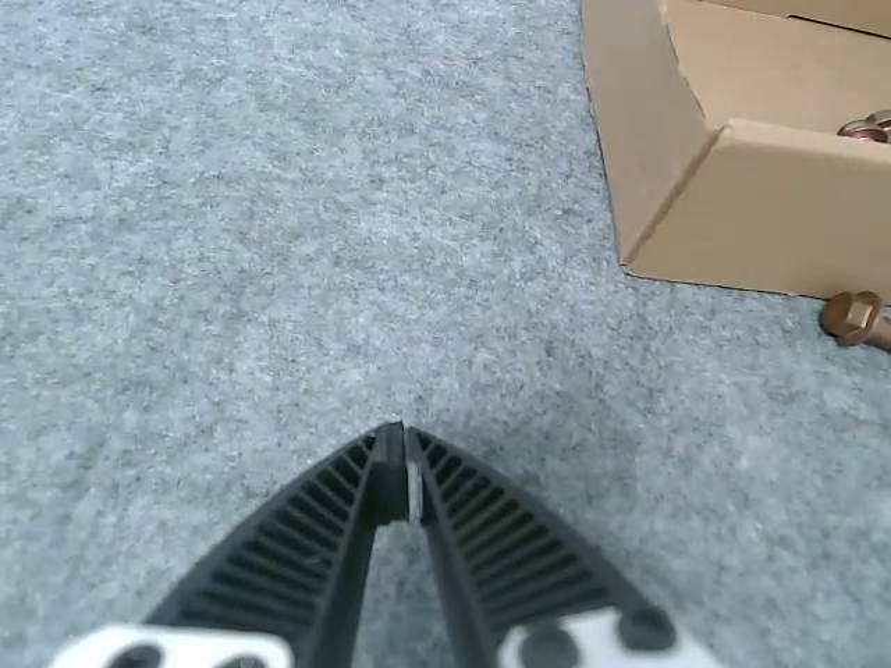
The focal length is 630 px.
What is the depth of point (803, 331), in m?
0.229
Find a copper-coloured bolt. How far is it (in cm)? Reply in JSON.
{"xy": [852, 316], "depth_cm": 21.8}
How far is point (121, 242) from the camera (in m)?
0.195
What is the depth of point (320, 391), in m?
0.182
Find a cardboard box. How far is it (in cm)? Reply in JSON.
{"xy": [721, 103], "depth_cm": 28.4}
